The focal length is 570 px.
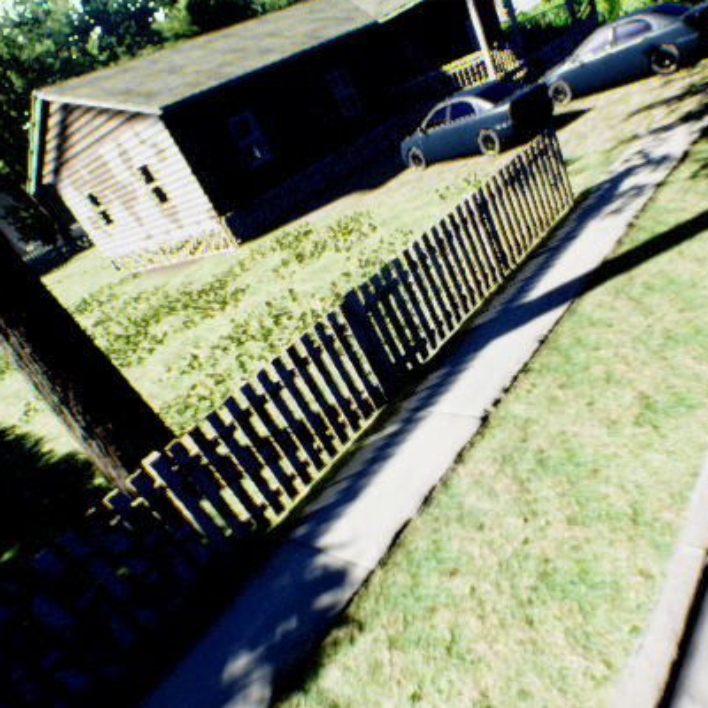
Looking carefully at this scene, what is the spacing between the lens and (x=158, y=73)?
20037mm

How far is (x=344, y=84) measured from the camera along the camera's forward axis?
25261mm

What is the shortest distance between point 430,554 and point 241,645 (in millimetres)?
1534

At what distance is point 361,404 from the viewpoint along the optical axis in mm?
6071

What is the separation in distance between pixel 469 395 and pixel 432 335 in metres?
1.41

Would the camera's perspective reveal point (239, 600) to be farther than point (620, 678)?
Yes

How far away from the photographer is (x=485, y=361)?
598 centimetres

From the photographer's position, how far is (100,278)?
96.6 ft

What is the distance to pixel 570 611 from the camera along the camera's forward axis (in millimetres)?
3145

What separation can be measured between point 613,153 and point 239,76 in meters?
12.2

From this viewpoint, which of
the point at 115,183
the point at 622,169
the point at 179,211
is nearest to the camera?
the point at 622,169

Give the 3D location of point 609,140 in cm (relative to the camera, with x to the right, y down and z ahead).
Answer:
(536, -444, 1135)

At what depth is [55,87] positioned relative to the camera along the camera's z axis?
20.7 metres

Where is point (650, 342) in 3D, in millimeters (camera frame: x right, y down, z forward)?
(2734, -104, 4906)

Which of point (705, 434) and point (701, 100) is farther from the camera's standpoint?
point (701, 100)

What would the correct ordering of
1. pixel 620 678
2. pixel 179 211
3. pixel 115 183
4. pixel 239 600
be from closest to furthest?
pixel 620 678 < pixel 239 600 < pixel 179 211 < pixel 115 183

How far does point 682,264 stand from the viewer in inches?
228

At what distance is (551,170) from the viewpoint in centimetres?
861

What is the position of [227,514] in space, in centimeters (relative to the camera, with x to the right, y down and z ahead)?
(-107, 140, 506)

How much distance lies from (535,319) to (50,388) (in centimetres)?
503

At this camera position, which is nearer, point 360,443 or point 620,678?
point 620,678

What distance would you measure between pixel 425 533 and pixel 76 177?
2394 cm

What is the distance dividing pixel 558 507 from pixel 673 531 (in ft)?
2.58
